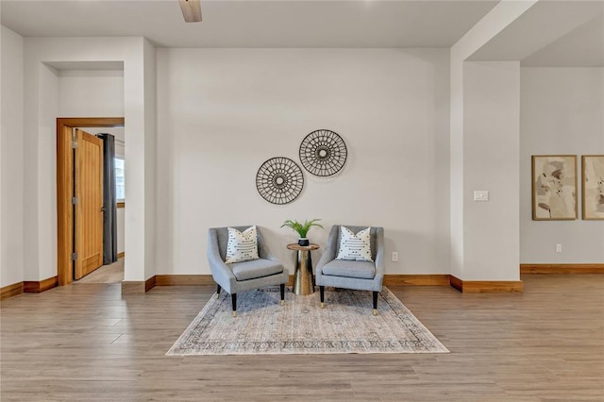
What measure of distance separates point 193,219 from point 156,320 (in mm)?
1524

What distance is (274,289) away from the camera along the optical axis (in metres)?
4.23

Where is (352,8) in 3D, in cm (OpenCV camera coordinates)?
(54, -205, 346)

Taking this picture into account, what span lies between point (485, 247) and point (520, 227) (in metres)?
1.46

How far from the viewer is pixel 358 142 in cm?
444

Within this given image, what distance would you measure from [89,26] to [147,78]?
0.80 metres

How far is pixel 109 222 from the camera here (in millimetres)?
5754

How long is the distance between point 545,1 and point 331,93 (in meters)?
2.38

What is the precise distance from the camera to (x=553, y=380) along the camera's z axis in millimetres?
2207

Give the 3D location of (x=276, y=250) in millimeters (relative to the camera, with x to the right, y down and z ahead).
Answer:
(-356, 680, 4457)

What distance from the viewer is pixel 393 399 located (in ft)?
6.59

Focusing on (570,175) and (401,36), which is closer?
(401,36)

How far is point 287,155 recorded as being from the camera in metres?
4.44

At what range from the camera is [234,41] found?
4191mm

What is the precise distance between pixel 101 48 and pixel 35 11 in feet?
2.30

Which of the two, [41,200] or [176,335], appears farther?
[41,200]

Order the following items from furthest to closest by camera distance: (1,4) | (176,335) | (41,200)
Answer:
(41,200)
(1,4)
(176,335)

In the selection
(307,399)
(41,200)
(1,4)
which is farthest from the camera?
(41,200)

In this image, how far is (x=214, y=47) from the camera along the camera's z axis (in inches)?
173

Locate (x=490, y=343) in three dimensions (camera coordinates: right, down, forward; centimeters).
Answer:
(157, 119, 271)

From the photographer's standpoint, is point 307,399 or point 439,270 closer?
point 307,399

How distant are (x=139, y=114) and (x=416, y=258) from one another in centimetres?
410

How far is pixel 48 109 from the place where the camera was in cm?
428
